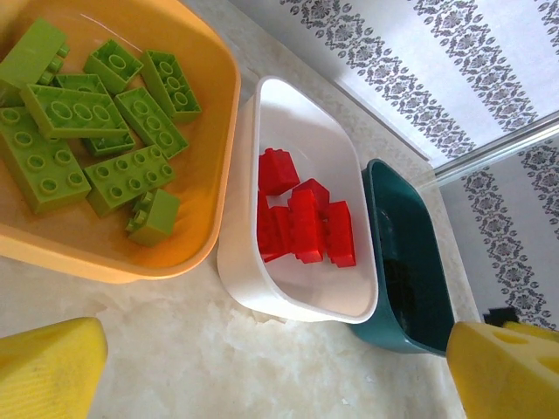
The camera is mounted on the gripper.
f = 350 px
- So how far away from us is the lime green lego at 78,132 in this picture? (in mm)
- Roughly 216 mm
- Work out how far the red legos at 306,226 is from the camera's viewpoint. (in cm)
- Roughly 32.0 cm
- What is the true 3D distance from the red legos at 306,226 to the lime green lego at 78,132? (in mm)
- Roughly 196 mm
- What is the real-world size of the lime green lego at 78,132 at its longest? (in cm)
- Roughly 6.1 cm
